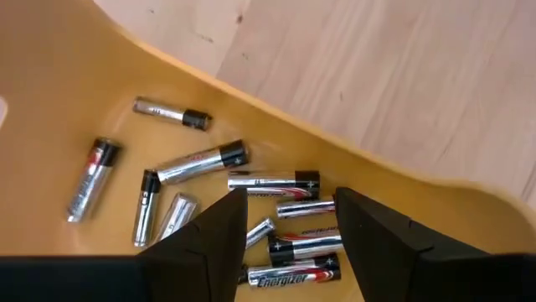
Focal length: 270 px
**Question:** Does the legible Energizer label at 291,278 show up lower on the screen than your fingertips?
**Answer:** yes

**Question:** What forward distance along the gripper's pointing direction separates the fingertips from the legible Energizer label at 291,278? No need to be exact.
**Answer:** 2 centimeters

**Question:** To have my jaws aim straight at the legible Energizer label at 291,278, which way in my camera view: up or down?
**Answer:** down

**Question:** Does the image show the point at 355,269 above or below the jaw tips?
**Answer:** below

